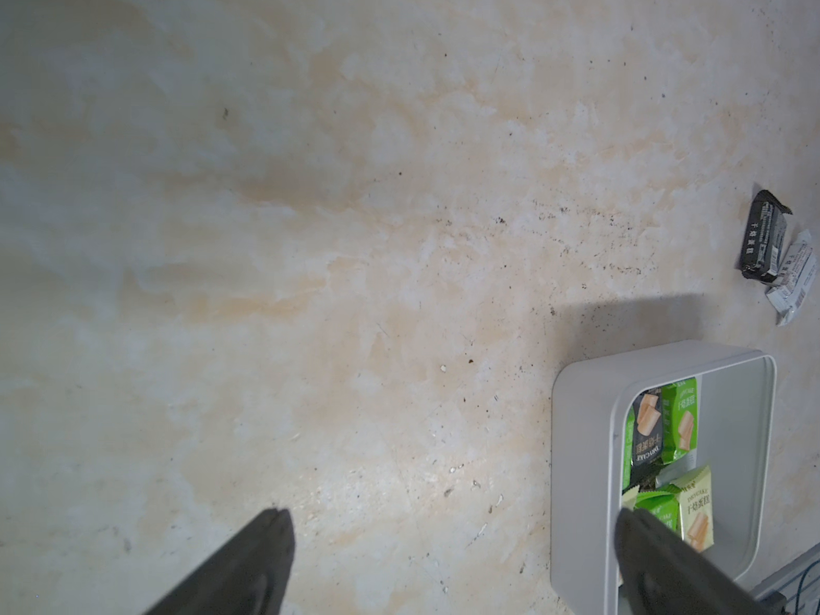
(1) If y counts upward from the bottom of the image, does min(y of the black packet seen at (767, 222), y of the green packet seen at (680, 413)) equal the y of the black packet seen at (767, 222)?
Solution: no
(2) Suppose the green packet seen at (680, 413) gets flicked horizontally so it leaves the picture as soon as possible. Does it go right or left?
Solution: right
